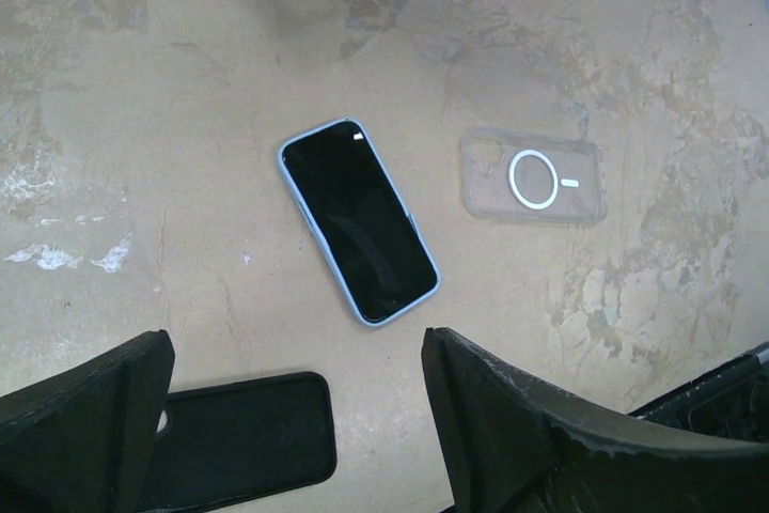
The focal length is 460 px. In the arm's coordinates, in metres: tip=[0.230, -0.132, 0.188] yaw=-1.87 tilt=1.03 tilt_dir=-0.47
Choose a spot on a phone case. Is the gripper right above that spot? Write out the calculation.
Phone case: pixel (286, 173)
Where the gripper would land: (237, 338)
Gap right in the image ≈ 0.030 m
Gap up in the image ≈ 0.118 m
Image right, in the arm's axes = (cos(yaw), sin(yaw)) = (cos(-1.87), sin(-1.87)) = (-0.295, -0.956)
Image up, in the arm's axes = (-sin(yaw), cos(yaw)) = (0.956, -0.295)
Move = gap right · image right + gap up · image up = 0.030 · (-0.295, -0.956) + 0.118 · (0.956, -0.295) = (0.104, -0.063) m
New position = tip + move = (0.230, -0.132) + (0.104, -0.063) = (0.334, -0.195) m
Length of the move = √(0.104² + (-0.063)²) = 0.122 m
Lined up (within 0.02 m)? 0.122 ≥ 0.02, so no
